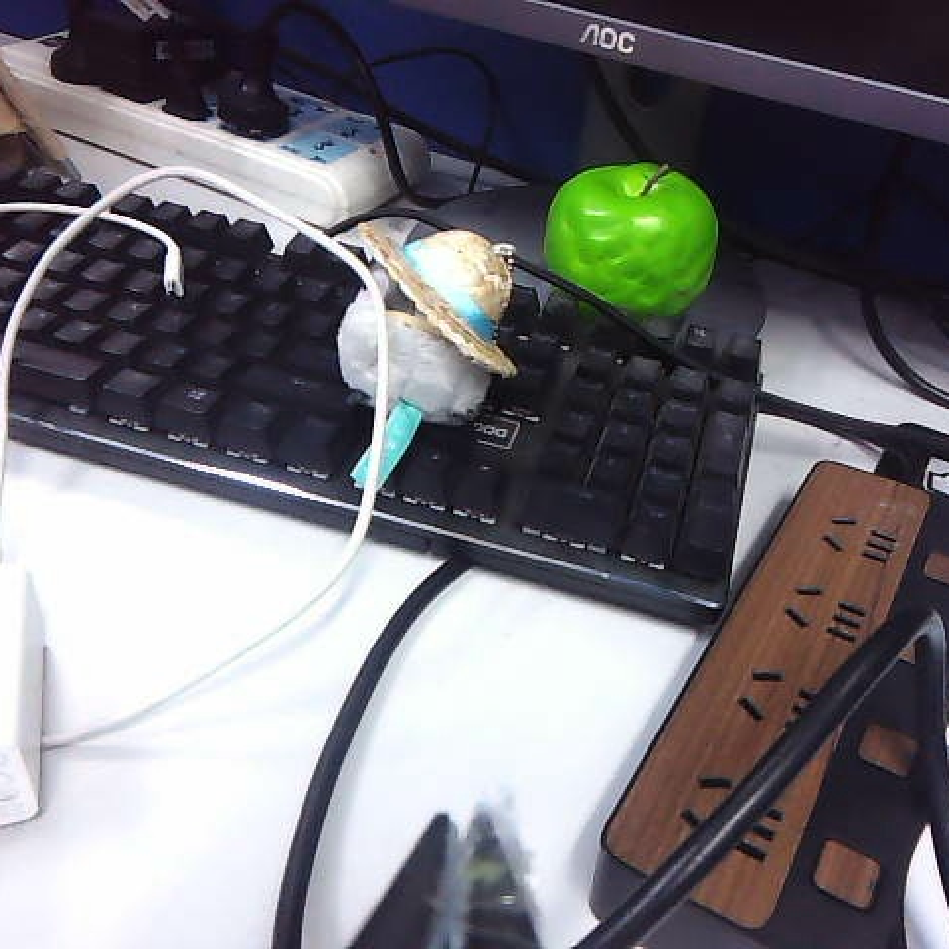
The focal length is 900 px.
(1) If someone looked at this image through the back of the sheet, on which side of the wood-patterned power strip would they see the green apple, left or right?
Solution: Right.
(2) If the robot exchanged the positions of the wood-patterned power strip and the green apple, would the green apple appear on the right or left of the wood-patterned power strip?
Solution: Right.
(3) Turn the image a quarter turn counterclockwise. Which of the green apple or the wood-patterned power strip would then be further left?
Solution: The green apple.
